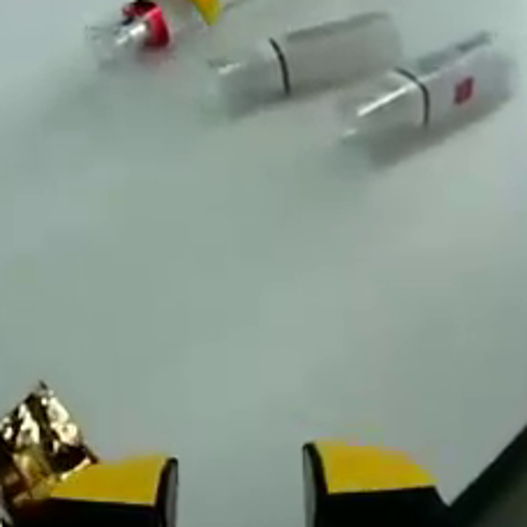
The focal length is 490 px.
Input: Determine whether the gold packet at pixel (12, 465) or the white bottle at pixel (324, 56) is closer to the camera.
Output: the gold packet
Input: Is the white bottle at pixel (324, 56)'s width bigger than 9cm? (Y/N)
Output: N
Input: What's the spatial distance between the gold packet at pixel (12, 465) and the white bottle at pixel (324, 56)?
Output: 10.5in
